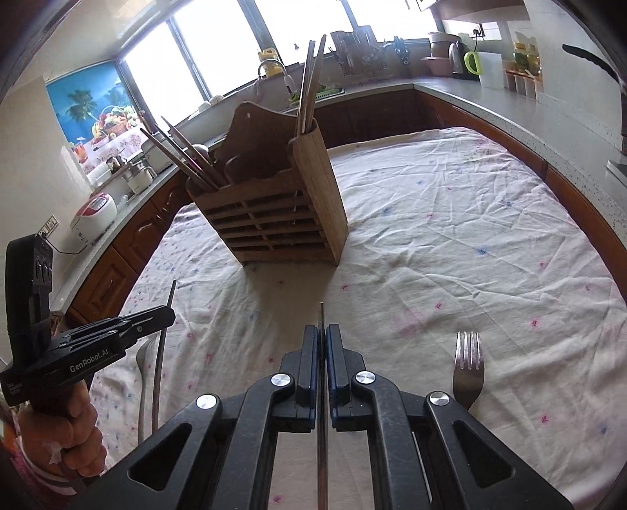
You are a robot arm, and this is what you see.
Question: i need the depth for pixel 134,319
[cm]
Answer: About 15.1 cm

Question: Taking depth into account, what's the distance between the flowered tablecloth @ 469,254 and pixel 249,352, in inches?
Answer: About 9.4 in

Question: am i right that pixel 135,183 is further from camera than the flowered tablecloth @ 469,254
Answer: Yes

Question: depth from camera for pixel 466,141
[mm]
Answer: About 353 mm

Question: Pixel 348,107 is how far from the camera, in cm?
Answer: About 97.4 cm

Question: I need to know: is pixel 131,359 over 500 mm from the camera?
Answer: No

